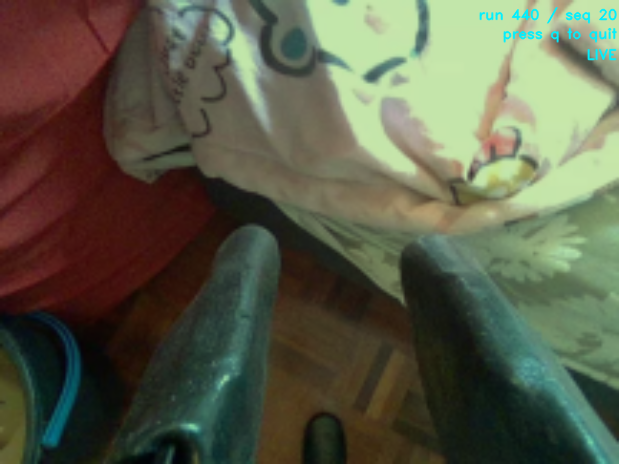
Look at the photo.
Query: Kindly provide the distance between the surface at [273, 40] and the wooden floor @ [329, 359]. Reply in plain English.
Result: Close to 0.527 meters.
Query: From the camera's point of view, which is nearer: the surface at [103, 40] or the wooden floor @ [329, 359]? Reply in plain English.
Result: Pretty sure it's the surface at [103, 40].
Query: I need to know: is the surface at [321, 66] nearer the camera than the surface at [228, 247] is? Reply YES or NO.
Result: NO
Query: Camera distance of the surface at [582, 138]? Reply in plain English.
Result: Its depth is about 0.269 meters.
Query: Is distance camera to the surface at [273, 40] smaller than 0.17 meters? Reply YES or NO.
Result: NO
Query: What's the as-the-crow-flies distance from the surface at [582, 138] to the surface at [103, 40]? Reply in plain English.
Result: approx 0.378 meters
